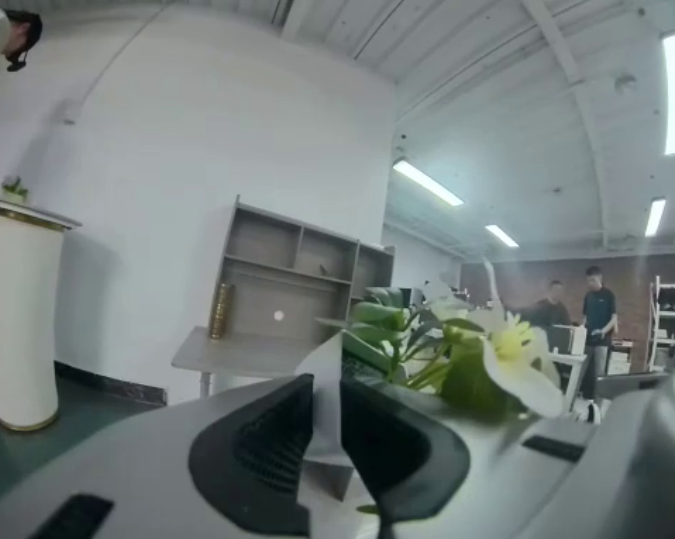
Query: Give the 3D distance separating the spot at pixel [368, 170] and the spot at pixel [469, 231].
Result: Just about 3.88 m.
Query: What depth does the camera see the spot at pixel [323, 87] at?
Result: Looks like 1.19 m.
Query: Give me the direct distance from the spot at pixel [422, 100] to the spot at pixel [323, 87].
Result: About 1.13 m apart.
Query: So how far away from us is the spot at pixel [312, 170] in this picture?
Result: Looks like 1.13 m.
Query: How far from the camera would you say the spot at pixel [461, 148] is?
Result: It's roughly 2.21 m from the lens.
Query: Find which of the spot at pixel [469, 231] and the spot at pixel [369, 173] lies farther from the camera.
Result: The farther one is the spot at pixel [469, 231].
